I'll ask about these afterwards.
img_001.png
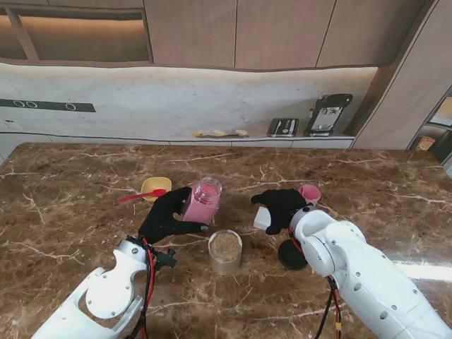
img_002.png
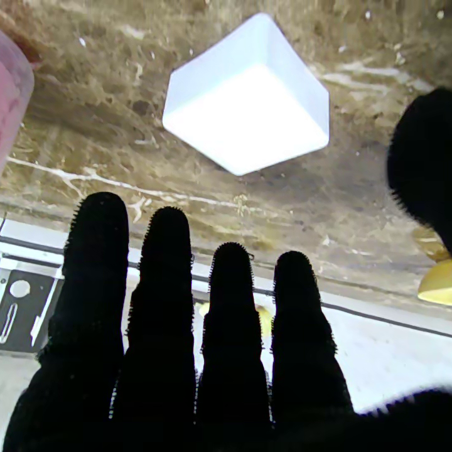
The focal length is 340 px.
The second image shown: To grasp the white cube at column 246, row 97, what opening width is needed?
Probably around 6.4 cm.
